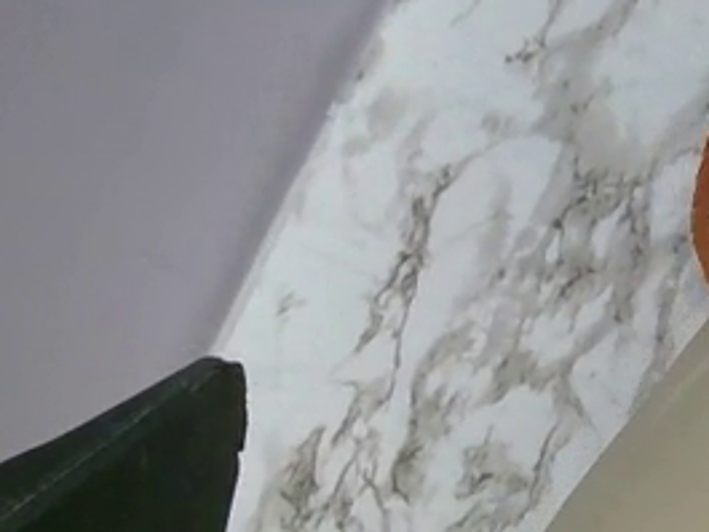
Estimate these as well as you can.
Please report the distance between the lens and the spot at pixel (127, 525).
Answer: Roughly 0.117 metres.
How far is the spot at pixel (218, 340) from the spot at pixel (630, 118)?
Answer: My estimate is 0.244 metres.
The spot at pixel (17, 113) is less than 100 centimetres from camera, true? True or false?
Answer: true
